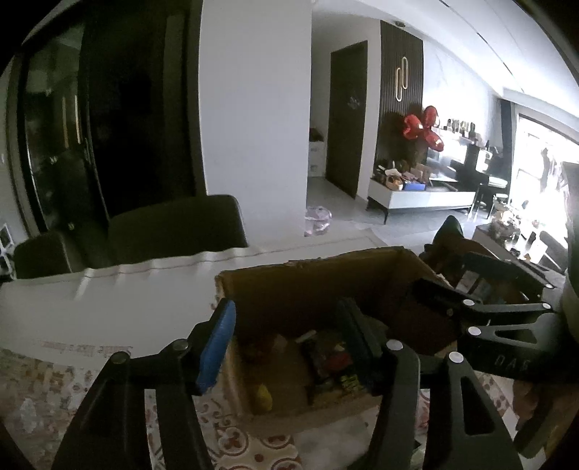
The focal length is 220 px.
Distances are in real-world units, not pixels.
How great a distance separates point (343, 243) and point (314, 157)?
3055mm

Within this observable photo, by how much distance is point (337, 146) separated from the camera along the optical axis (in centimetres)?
291.5

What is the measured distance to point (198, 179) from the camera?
1.105m

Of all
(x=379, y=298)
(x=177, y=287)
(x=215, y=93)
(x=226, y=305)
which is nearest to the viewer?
(x=226, y=305)

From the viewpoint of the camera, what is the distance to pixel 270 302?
0.250 metres

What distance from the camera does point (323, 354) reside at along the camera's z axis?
0.279 meters

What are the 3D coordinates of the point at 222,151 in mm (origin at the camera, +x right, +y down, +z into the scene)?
(-340, -499, 1066)

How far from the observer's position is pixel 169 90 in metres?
0.902

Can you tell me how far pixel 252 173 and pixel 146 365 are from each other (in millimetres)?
1226

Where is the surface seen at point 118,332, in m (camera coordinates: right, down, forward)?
(-0.306, 0.156, 0.295)

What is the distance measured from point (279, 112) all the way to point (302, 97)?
15.7cm

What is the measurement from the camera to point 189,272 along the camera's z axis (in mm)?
446

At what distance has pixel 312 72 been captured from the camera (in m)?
2.930

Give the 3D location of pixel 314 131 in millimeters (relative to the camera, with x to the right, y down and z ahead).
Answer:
(457, -1893, 3306)

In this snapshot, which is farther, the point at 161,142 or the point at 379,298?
the point at 161,142

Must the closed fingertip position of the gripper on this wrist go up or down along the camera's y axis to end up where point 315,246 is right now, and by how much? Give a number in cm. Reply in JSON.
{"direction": "up", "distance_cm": 3.3}

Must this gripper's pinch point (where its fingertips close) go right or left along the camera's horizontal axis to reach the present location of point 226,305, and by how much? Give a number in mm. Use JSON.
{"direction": "left", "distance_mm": 30}

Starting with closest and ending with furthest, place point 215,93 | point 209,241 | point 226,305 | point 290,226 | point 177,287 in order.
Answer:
point 226,305, point 177,287, point 209,241, point 215,93, point 290,226

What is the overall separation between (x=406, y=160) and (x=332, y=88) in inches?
62.24

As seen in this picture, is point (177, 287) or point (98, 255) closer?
point (177, 287)

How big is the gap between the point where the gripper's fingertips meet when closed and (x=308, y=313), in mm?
162

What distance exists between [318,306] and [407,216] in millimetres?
2579

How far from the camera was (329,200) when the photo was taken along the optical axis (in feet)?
8.936

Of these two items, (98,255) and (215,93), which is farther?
(98,255)

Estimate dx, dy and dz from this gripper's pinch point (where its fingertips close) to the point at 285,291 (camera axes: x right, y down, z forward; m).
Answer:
(-0.002, 0.017, 0.116)

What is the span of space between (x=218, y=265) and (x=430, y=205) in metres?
2.625

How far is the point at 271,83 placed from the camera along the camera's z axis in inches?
36.77
